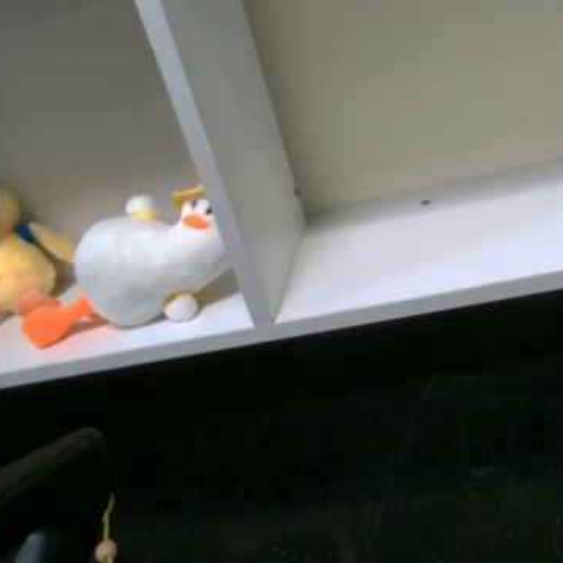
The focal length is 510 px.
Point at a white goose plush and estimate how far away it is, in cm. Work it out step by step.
Pixel: (149, 260)
Endpoints: (111, 218), (131, 326)
Span in pixels = √((131 - 111)² + (326 - 218)²) = 110 px
True span ≈ 7.5 cm
Depth = focal length × true span / span in pixels = 510 × 7.5 / 110 = 34.8 cm
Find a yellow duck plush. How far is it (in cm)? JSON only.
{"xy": [3, 265], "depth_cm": 42.0}
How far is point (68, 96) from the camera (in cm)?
41.9
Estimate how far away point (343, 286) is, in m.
0.34
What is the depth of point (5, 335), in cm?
40.1
